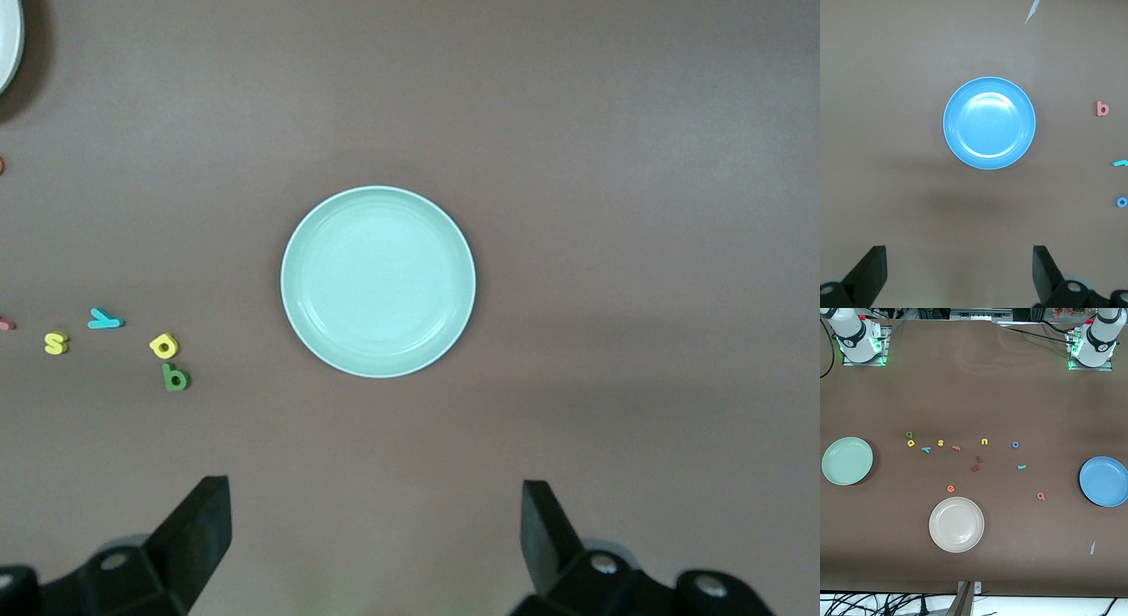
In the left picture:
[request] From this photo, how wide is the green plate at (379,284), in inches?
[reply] Close to 8 in.
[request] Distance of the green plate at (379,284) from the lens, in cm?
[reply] It's 52 cm away.
